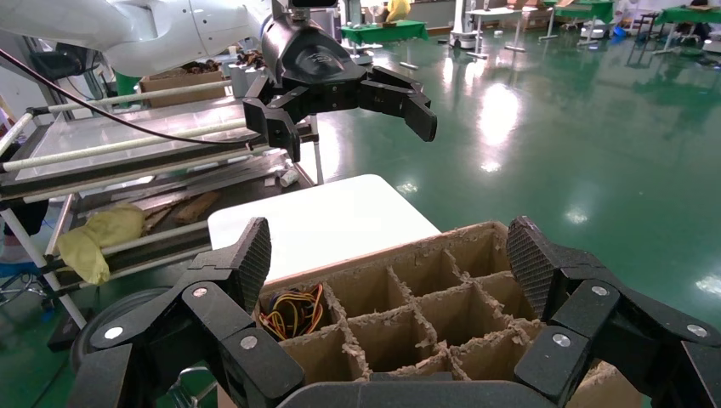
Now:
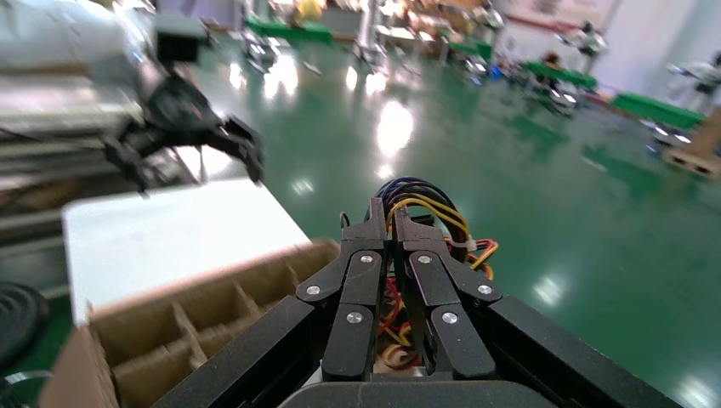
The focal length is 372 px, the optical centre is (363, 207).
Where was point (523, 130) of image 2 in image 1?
[662, 94]
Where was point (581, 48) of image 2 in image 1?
out of view
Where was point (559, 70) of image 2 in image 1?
[711, 10]
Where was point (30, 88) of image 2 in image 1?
[174, 114]
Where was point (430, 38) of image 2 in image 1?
[533, 9]
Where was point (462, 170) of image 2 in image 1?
[590, 147]
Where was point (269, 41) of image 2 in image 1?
[363, 44]
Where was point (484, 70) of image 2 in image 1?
[601, 32]
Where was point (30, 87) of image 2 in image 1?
[174, 114]
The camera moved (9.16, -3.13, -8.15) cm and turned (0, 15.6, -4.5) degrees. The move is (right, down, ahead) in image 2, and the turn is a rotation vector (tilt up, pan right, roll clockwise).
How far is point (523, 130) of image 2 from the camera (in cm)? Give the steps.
Match in image 1: (662, 94)
Lens distortion: small
Without the rotation = (662, 94) rotated by (0, -15.6, 4.5) degrees = (529, 128)
Disparity in x = 529 - 523 = 6 px, too small to triangulate
Estimated depth ≈ 535.7 cm
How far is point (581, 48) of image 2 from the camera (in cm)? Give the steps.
Match in image 1: out of view, so can't triangulate
Estimated depth ≈ 657.6 cm
